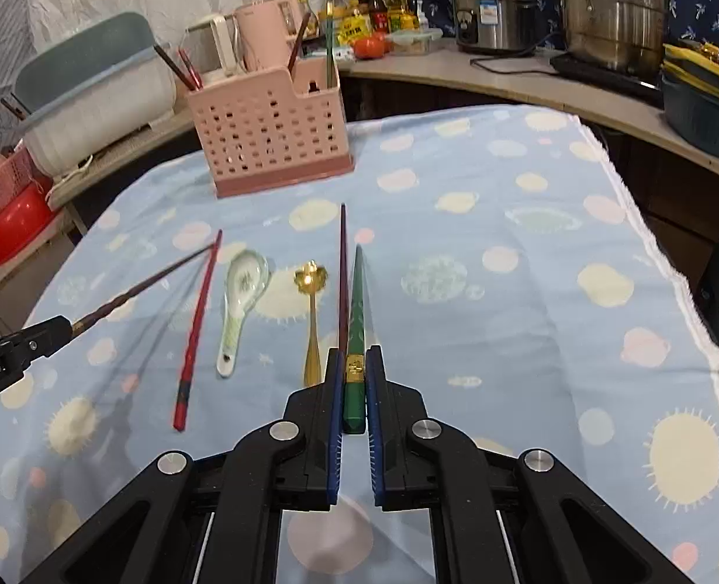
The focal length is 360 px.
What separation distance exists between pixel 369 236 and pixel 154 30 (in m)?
1.004

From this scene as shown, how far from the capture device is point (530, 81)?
0.604 m

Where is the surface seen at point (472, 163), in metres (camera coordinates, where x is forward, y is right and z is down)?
(0.382, 0.130, -0.146)

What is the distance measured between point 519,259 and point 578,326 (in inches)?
3.09

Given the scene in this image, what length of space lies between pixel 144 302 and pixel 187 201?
187 mm

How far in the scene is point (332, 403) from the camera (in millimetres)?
91

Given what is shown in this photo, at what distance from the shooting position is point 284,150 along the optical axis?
40.7 cm

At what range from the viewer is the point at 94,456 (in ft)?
0.678

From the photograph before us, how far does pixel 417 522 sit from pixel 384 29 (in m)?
1.346

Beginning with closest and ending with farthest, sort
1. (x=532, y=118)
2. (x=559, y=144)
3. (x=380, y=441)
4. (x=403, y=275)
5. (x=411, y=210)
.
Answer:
(x=380, y=441) → (x=403, y=275) → (x=411, y=210) → (x=559, y=144) → (x=532, y=118)

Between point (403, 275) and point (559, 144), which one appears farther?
point (559, 144)

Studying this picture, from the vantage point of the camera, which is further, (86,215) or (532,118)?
(86,215)

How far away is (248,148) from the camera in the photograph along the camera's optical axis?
0.403 metres

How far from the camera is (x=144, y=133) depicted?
66.0 cm

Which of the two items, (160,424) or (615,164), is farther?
(615,164)

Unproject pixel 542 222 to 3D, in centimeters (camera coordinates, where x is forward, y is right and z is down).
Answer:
(29.6, 16.7, -6.1)

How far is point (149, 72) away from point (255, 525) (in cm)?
87.2

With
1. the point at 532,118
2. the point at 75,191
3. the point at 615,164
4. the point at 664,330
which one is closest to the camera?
the point at 664,330

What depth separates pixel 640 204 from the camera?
0.579 metres

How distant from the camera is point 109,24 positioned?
542 millimetres

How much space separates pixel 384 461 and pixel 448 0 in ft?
5.054

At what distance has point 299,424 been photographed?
8.4 cm

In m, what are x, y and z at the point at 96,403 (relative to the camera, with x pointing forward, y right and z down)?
(0.245, -0.228, 0.101)
